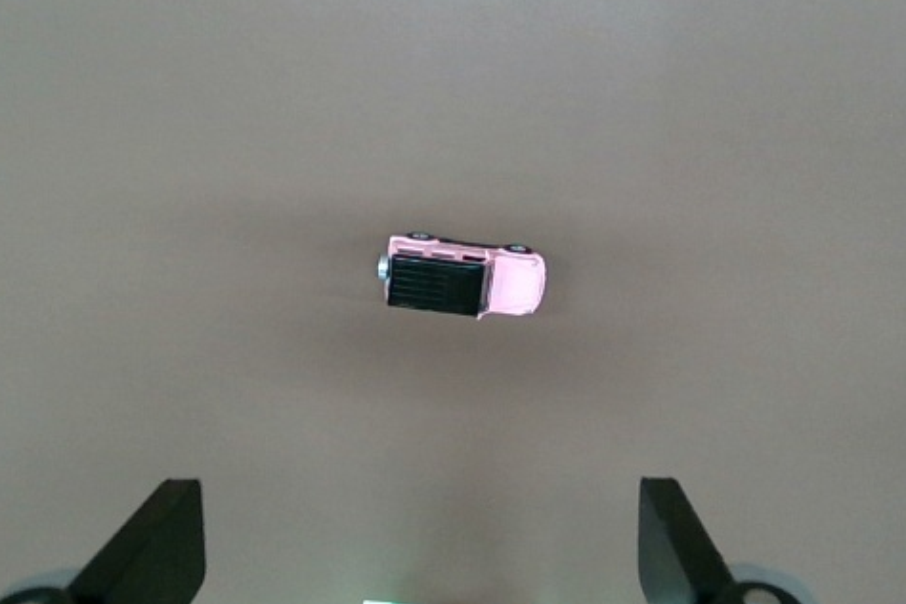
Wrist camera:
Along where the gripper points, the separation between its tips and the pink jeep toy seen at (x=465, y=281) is 39.5 cm.
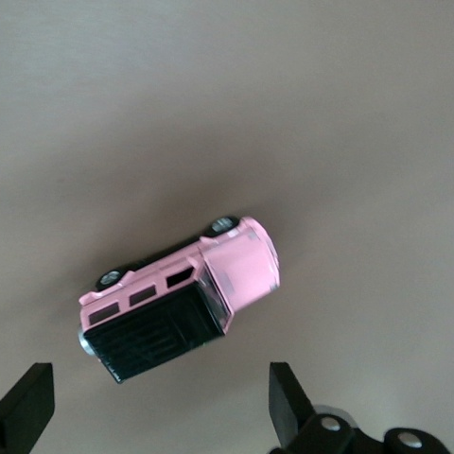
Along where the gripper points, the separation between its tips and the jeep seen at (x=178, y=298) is 4.0 cm.
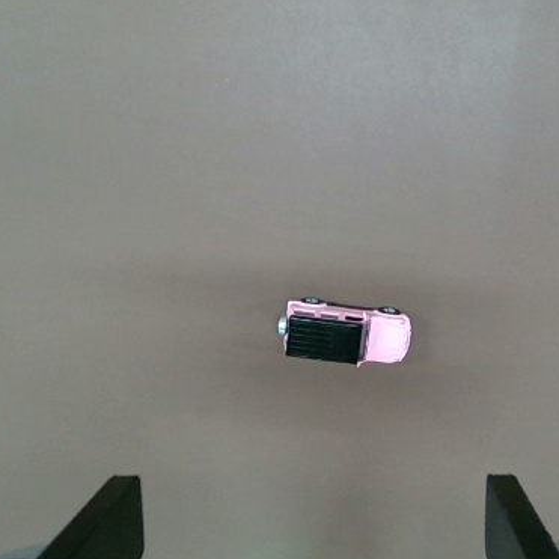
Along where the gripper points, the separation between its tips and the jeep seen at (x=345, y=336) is 39.1 cm.
